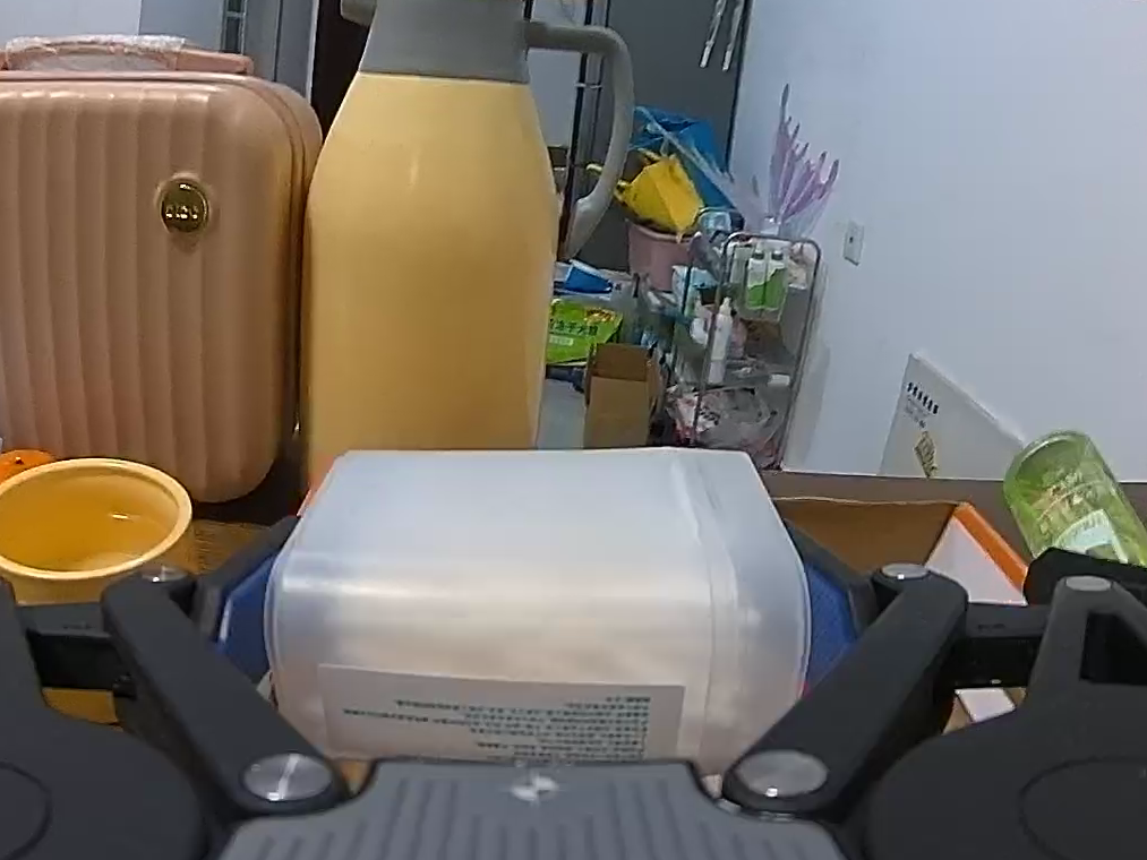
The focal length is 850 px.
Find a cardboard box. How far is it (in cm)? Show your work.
Location: (619, 377)
Endpoints: (585, 395), (658, 399)
Size in pixels = √((658 - 585)² + (399 - 395)²) = 73 px
True size ≈ 18.9 cm
Distance = focal length × true size / size in pixels = 850 × 18.9 / 73 = 220.1 cm
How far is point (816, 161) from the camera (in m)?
2.079
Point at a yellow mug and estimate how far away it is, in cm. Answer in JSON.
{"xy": [60, 530], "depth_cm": 32.7}
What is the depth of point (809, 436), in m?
1.970
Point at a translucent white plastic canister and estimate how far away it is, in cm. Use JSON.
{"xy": [469, 612], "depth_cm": 10.8}
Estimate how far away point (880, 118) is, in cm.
171.7
